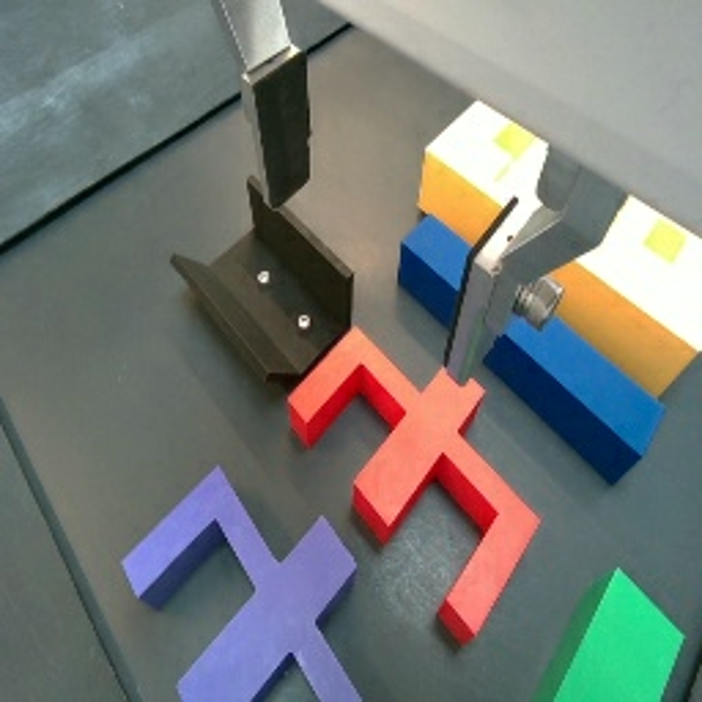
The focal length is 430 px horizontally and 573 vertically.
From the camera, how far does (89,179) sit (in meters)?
0.415

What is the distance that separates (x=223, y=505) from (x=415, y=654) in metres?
0.132

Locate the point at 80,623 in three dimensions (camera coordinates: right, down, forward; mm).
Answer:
(-151, 118, 244)

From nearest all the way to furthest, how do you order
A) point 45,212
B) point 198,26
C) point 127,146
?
point 45,212, point 127,146, point 198,26

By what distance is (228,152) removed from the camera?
452 mm

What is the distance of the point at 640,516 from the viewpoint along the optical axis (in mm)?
286

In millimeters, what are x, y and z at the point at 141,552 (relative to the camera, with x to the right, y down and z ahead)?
(-117, 88, 246)

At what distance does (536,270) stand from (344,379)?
7.85 inches

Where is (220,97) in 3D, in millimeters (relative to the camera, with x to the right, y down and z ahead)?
(-138, -214, 478)

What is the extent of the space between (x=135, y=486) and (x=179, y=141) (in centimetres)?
29.4

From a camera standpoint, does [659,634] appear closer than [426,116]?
Yes

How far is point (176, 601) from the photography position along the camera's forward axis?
0.857 ft

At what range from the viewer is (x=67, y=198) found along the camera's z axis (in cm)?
40.7

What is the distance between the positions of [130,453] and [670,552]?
0.368 m

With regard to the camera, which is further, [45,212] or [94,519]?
[45,212]

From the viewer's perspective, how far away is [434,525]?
28.3cm

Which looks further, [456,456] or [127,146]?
[127,146]

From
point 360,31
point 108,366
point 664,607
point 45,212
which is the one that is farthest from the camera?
point 360,31

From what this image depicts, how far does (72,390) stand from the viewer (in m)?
0.325

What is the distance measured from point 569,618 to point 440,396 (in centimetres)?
12.7

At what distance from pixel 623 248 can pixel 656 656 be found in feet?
0.689

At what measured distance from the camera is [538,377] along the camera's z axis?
30.1 centimetres

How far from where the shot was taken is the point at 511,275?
110mm
